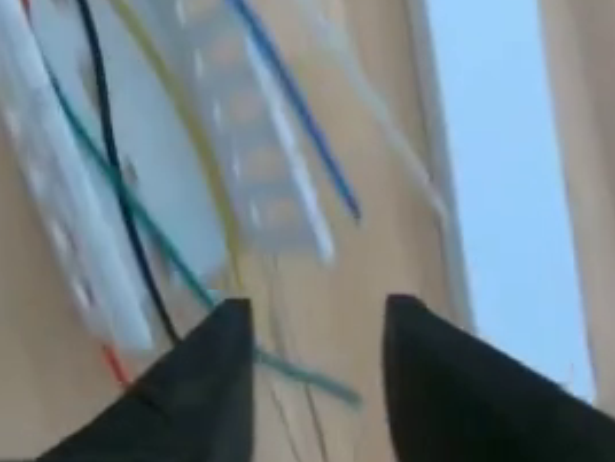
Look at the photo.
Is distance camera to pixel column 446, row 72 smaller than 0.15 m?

no

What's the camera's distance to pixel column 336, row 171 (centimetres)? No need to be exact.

23 cm

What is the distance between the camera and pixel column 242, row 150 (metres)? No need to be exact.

0.21 m

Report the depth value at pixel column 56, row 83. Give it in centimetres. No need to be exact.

19 cm

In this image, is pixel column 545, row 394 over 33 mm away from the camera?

yes

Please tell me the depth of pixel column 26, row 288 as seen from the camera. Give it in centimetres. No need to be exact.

18 cm

